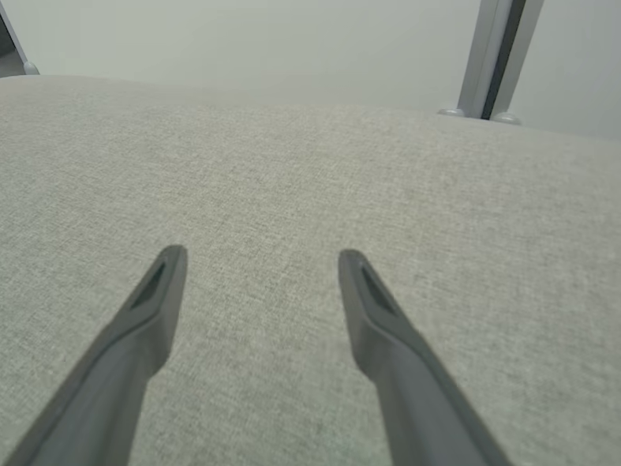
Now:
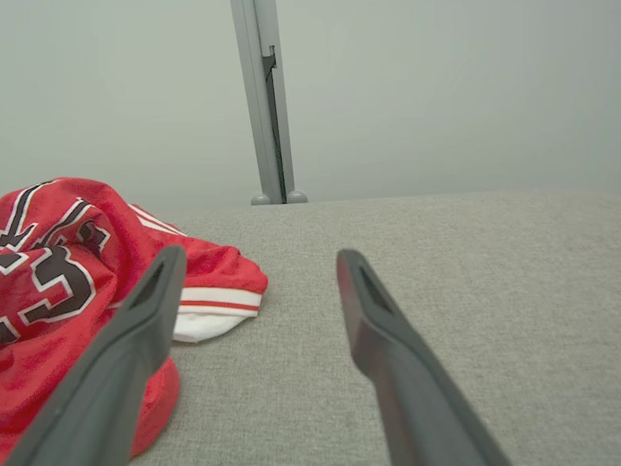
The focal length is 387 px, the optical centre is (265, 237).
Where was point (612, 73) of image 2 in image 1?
out of view
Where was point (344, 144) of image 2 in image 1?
[613, 59]
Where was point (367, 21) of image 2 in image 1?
out of view
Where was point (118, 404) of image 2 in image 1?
on the gripper
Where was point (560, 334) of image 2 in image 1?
out of view
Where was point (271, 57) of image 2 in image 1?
out of view
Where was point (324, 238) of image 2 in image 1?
out of view
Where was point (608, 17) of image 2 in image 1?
out of view
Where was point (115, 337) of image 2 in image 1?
on the gripper
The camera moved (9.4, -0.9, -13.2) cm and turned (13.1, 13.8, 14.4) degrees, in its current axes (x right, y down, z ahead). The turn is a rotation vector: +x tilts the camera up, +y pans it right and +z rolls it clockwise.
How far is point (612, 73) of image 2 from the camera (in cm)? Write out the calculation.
Same point in image 1: out of view, so can't triangulate
Depth ≈ 54.9 cm
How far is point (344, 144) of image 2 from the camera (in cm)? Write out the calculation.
Same point in image 1: (613, 59)
Lens distortion: too large to triangulate
Depth ≈ 67.9 cm
